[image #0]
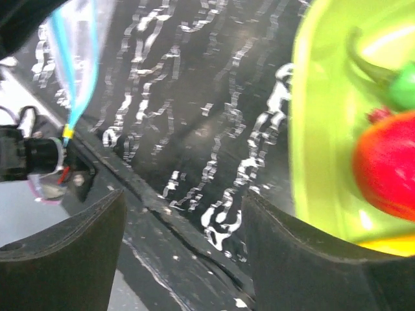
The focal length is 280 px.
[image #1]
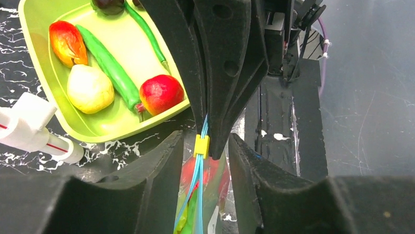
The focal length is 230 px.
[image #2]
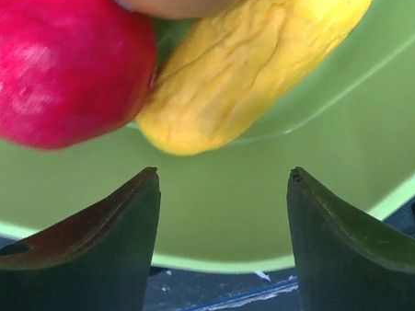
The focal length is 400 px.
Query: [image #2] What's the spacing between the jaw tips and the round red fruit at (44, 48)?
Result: about 2.9 inches
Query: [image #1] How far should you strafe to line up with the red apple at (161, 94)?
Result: left: 2.9 inches
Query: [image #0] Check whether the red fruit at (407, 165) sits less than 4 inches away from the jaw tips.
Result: nope
